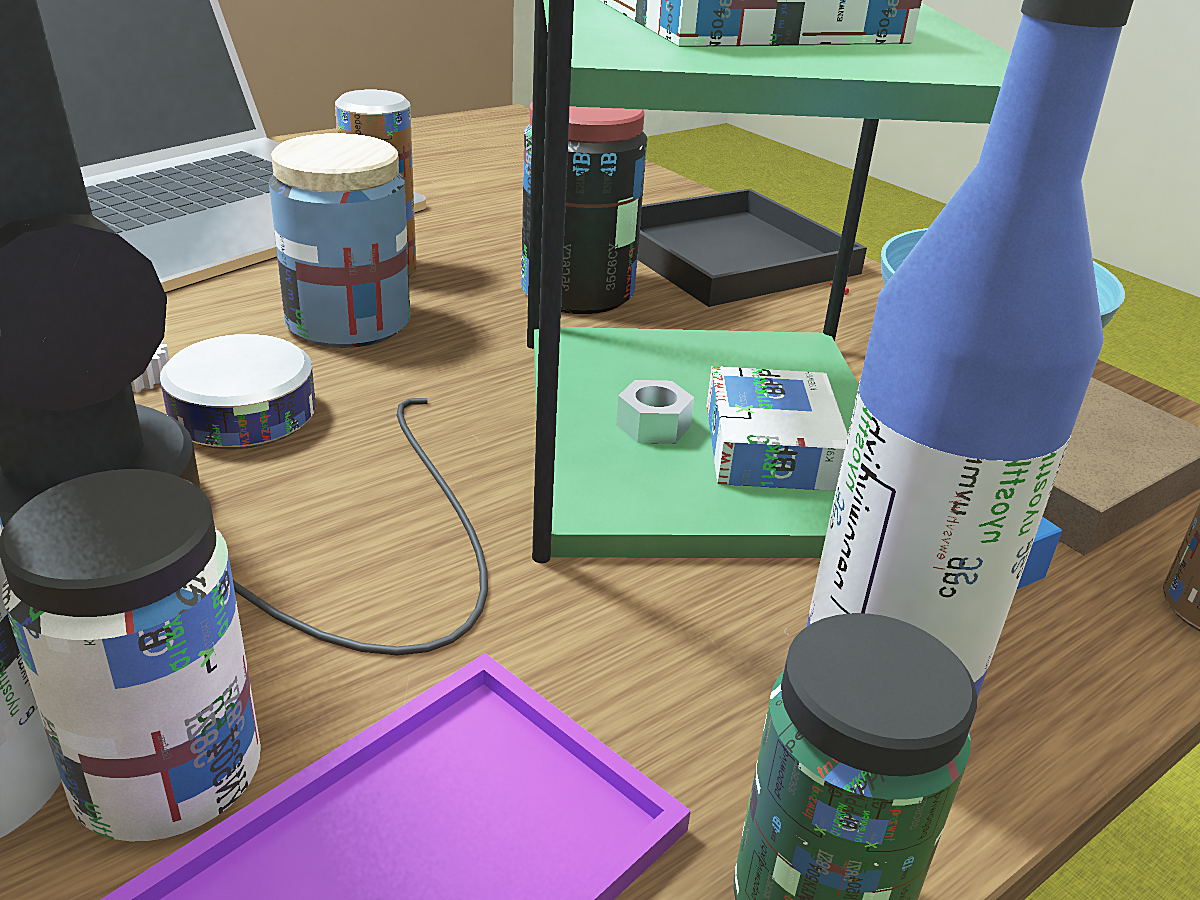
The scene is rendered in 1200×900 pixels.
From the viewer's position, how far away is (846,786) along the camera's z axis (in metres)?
0.30

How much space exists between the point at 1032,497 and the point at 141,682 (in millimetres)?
307

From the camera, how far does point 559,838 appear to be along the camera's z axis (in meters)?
0.39

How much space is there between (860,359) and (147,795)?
0.54 meters

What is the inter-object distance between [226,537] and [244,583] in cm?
4.0

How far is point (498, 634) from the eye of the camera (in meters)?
0.48

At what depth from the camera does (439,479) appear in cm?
58.1

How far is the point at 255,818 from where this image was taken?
38.0 centimetres

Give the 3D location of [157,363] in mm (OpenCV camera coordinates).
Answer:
(-275, -54, 651)

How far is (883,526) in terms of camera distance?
384 mm

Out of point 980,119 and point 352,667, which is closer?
point 980,119

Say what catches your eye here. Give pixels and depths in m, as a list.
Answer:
- can (239, 390): 0.589 m
- bottle (979, 359): 0.336 m

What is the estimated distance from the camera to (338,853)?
38.0 cm

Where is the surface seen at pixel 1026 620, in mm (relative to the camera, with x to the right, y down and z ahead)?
(210, 84, 516)

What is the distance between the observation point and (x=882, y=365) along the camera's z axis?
365 mm

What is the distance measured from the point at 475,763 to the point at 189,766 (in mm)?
108

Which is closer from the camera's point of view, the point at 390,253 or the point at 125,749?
the point at 125,749

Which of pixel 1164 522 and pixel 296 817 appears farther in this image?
pixel 1164 522
